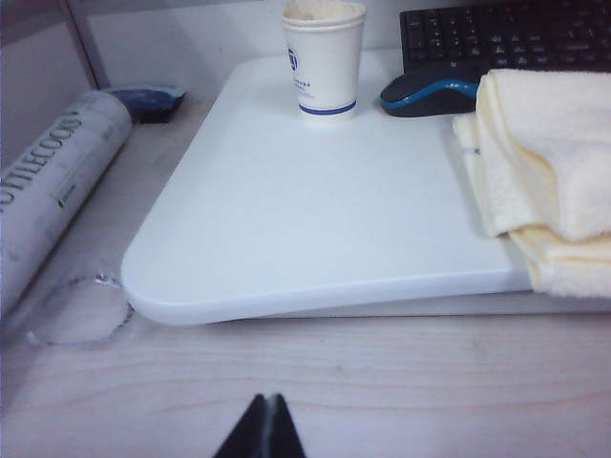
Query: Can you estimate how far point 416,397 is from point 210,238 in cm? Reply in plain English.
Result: I'd say 15.3 cm.
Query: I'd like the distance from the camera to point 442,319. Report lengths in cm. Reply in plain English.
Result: Somewhere near 27.8 cm.
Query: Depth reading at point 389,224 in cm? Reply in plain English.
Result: About 27.3 cm from the camera.
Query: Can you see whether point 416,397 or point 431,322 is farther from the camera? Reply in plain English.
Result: That's point 431,322.
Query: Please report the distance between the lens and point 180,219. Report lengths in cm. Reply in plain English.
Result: It's about 29.2 cm away.
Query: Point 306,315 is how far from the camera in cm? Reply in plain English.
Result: Close to 26.0 cm.
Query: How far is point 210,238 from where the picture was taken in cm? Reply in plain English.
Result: Roughly 27.3 cm from the viewpoint.
